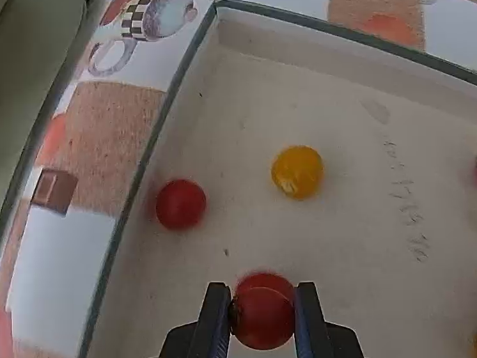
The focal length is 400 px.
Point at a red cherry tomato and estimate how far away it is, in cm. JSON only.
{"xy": [181, 202], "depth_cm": 15.4}
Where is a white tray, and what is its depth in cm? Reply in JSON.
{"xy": [266, 80], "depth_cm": 19.1}
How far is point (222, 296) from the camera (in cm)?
11.1
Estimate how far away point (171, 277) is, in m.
0.160
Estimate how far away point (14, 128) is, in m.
0.557
